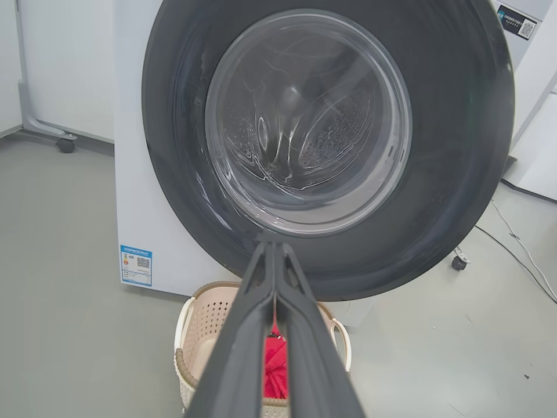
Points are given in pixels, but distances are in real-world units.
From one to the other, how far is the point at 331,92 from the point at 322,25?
0.312 feet

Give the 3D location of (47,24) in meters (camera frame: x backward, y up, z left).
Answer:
(-0.864, 0.576, 0.720)

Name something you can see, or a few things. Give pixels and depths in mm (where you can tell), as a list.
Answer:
- washing machine (140, 191)
- cream basket (198, 325): 528 mm

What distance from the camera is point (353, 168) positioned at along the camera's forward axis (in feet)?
1.623

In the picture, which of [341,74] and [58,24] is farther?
[58,24]

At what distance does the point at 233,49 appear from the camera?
0.401 m

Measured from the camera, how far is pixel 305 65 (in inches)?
17.11

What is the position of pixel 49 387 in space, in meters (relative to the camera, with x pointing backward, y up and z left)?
(-0.419, -0.283, 0.365)

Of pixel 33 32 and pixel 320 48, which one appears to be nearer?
pixel 320 48

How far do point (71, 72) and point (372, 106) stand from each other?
1.010 metres

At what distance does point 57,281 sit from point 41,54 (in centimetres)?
80.6

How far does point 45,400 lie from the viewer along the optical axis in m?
0.404

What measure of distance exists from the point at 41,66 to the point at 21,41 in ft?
0.279

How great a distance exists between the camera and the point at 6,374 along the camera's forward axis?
0.407 metres

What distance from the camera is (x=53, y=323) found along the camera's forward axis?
499mm

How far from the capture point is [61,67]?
3.040 ft

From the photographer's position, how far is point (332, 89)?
1.493 feet
